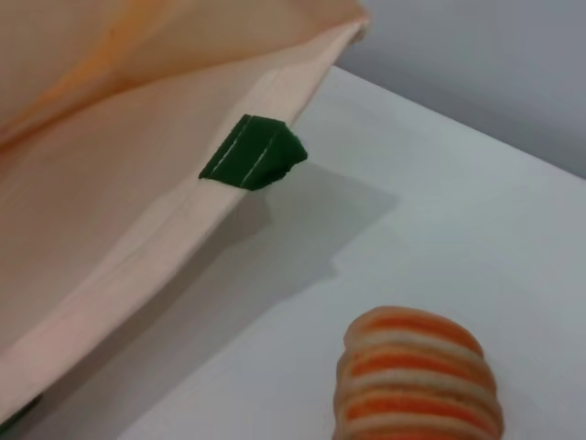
[INFO] distant one of the spot at (408, 94), the spot at (140, 334): spot at (408, 94)
